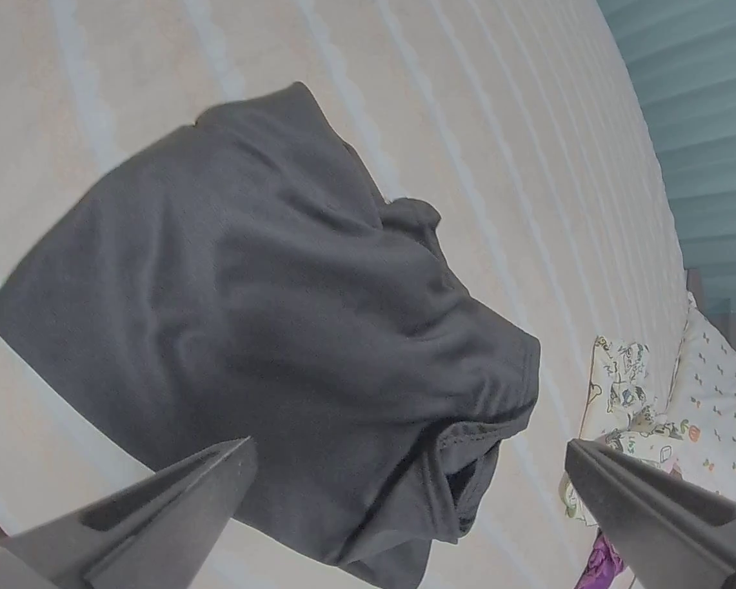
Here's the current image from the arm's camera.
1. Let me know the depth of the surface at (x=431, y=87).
~25.5cm.
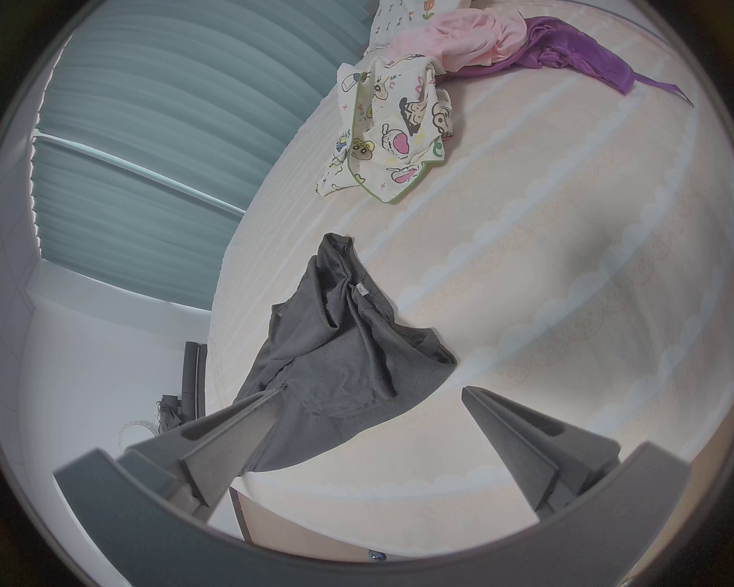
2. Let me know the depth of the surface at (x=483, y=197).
~14.6cm.
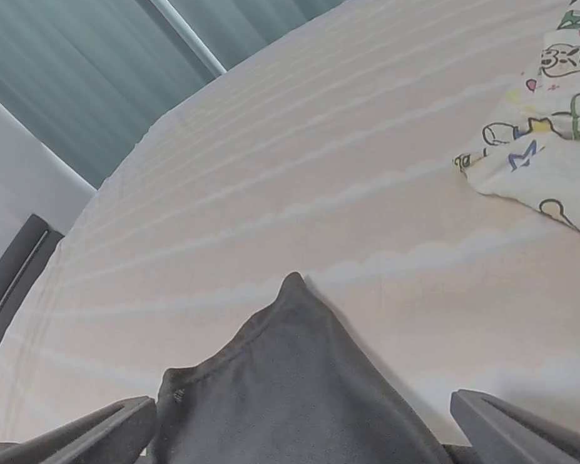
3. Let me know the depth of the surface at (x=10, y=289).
~169.7cm.
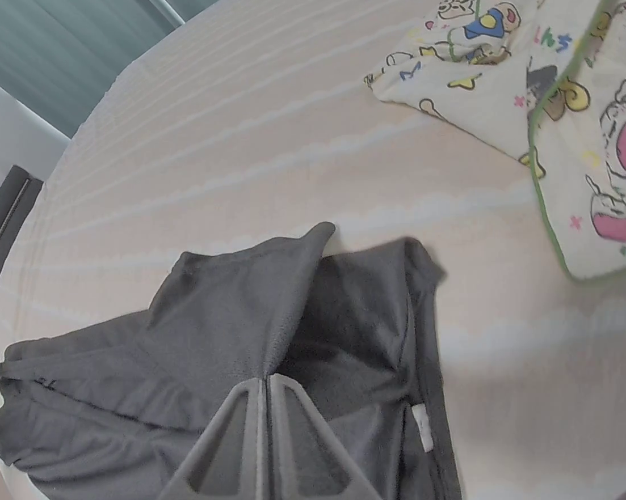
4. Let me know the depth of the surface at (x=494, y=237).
~15.3cm.
